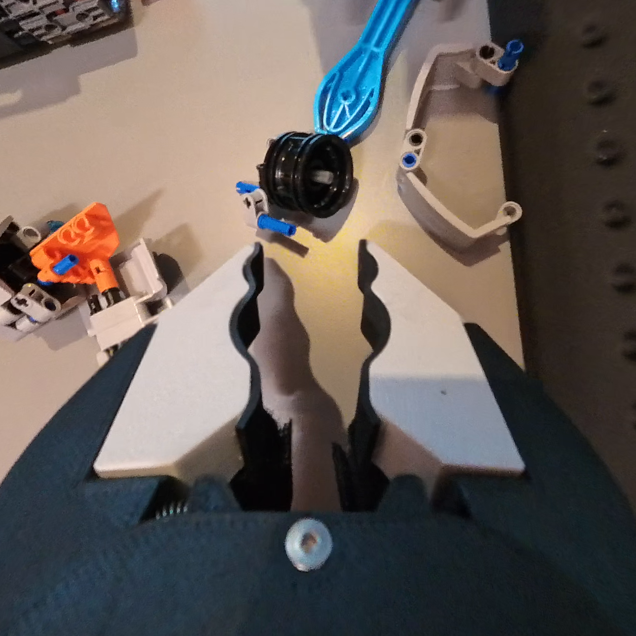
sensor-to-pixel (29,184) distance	179 mm.
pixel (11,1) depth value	142 mm.
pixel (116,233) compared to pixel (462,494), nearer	Pixel (462,494).
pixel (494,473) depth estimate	65 mm.
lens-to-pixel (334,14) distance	158 mm.
